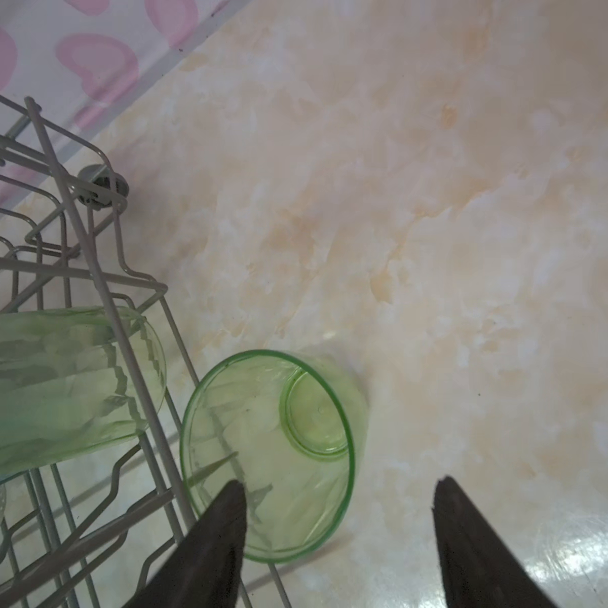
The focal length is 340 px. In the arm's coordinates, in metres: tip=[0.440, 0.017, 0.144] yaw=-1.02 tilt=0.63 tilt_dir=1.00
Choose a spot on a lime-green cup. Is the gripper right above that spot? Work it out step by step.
Lime-green cup: pixel (276, 416)
Where the gripper would land: (394, 408)
Offset right in the image ~ -0.079 m
Offset up in the image ~ -0.007 m
Image right, in the arm's axes = (cos(yaw), sin(yaw)) = (cos(-1.02), sin(-1.02)) = (0.523, -0.852)
Image up, in the arm's axes = (-sin(yaw), cos(yaw)) = (0.852, 0.523)
Move = offset right * image right + offset up * image up = -0.079 * (0.523, -0.852) + (-0.007) * (0.852, 0.523) = (-0.047, 0.064) m
Goal = tip + move = (0.440, 0.017) + (-0.047, 0.064) = (0.393, 0.081) m
Distance to move = sqrt((-0.047)**2 + 0.064**2) = 0.079 m
Lined up (within 0.02 m)? 0.079 >= 0.02, so no
